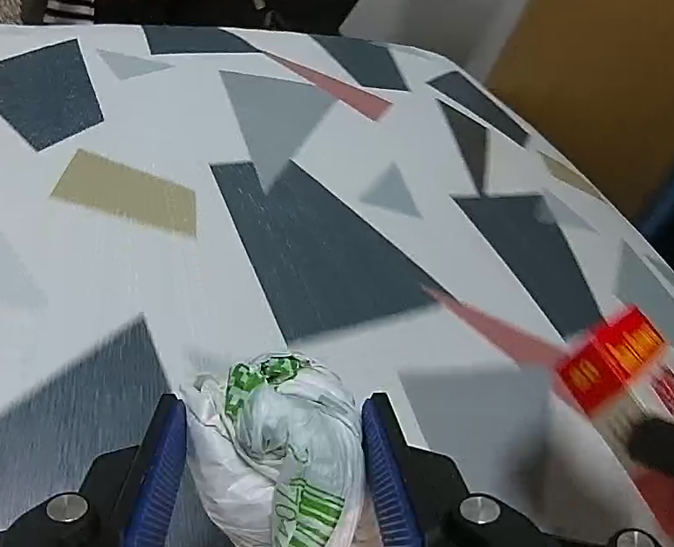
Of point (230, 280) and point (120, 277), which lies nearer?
point (120, 277)

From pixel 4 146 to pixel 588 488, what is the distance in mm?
404

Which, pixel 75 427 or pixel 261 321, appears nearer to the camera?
pixel 75 427

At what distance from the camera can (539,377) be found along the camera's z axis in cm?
31.2

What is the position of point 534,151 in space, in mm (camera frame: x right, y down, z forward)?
(213, -128, 543)

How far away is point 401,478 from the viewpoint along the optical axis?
0.09 metres

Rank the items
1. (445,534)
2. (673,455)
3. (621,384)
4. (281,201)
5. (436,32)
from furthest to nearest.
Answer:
(436,32) > (281,201) > (621,384) > (673,455) > (445,534)

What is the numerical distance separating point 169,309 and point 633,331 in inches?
8.35

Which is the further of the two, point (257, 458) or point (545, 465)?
point (545, 465)

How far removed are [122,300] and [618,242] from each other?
1.463 feet

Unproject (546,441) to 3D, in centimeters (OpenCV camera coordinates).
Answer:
(12.1, 9.4, 28.1)

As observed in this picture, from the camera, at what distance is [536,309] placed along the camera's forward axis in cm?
35.6

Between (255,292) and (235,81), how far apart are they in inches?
8.90

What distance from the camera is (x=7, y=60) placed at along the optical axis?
1.134ft

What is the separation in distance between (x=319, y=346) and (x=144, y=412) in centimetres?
9.5

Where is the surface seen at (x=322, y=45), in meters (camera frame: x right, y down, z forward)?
(-0.011, -0.241, 0.540)

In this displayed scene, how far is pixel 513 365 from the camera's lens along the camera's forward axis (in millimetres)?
312

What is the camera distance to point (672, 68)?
57.2cm

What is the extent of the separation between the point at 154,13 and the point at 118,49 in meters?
0.68

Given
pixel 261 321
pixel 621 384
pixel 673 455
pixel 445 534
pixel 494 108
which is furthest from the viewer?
pixel 494 108

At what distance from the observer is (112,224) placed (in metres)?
0.28

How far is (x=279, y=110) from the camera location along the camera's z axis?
16.30 inches

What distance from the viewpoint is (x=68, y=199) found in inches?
10.84
